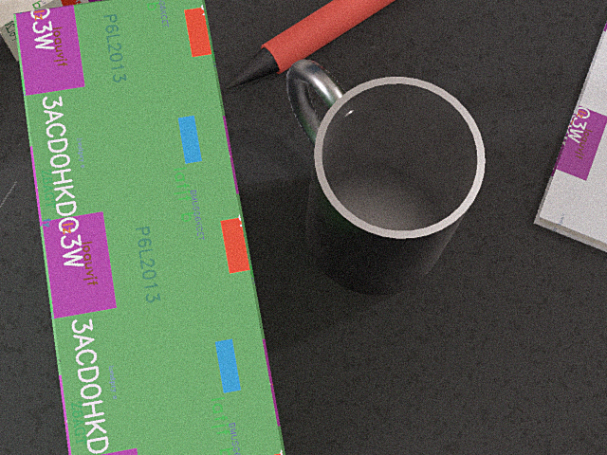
| the spot at pixel (86,60) z distance from camera (millimeters) | 335 |
| farther from camera (the spot at pixel (201,22) vs the mug at (384,175)) | mug at (384,175) |
| the spot at pixel (260,58) camera range (millimeters) | 542 |
| measured depth of the spot at pixel (554,227) (millimeters) | 537 |
| range to the spot at pixel (397,144) (millimeters) | 510 |
